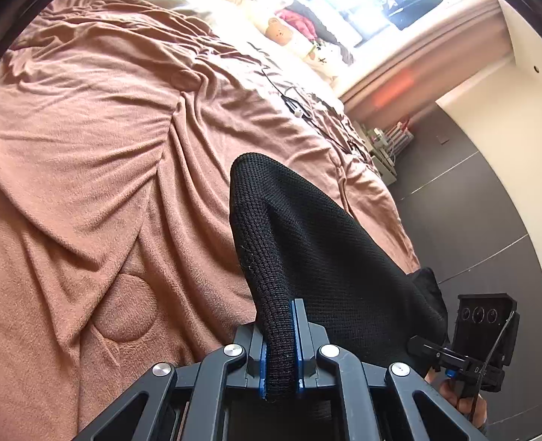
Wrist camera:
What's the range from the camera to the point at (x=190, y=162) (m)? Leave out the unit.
0.26
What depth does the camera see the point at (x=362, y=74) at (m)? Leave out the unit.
1.23
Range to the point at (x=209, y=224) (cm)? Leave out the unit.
23
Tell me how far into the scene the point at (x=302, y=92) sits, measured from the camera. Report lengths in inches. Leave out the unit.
28
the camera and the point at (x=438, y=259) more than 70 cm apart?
Yes
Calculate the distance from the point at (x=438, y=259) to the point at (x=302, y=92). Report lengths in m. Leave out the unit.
1.31
